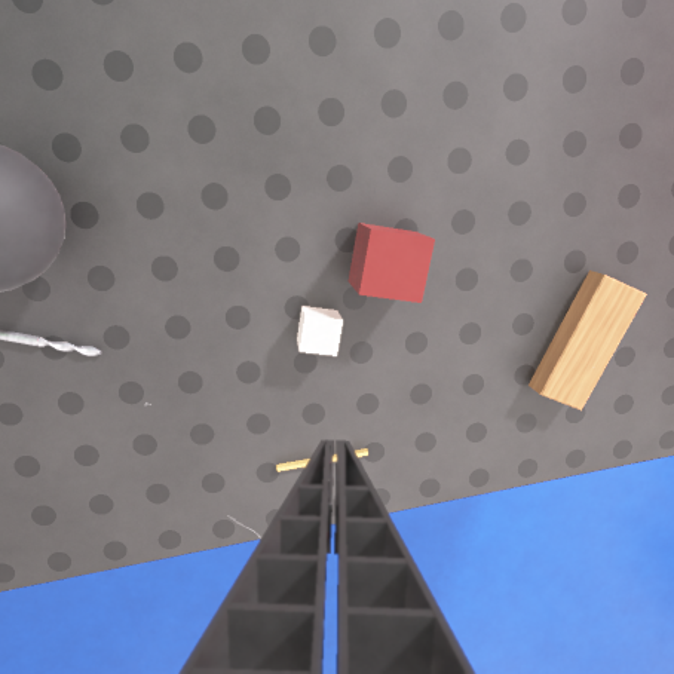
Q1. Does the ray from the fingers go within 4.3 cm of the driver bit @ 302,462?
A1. No

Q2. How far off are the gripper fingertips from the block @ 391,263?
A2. 11.9 cm

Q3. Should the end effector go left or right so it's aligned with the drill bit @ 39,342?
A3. Left

